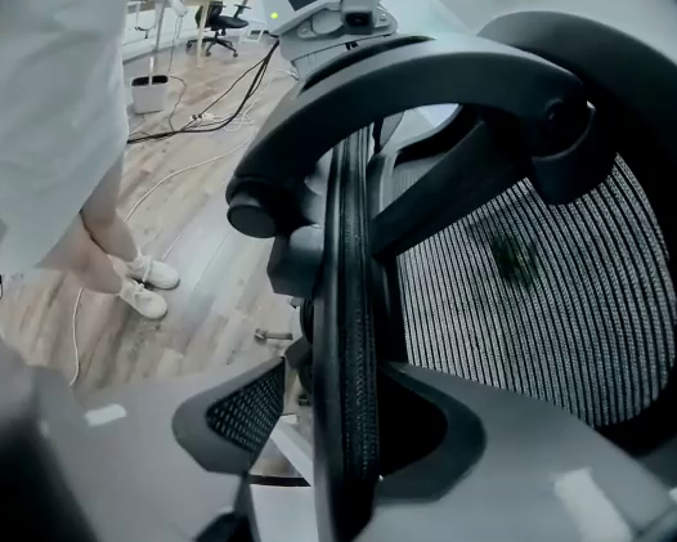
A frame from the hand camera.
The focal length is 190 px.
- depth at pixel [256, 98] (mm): 1508
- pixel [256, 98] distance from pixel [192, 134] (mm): 977
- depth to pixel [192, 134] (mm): 1007
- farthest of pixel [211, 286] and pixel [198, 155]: pixel [198, 155]
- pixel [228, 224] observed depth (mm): 1002
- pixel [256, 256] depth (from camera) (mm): 1043
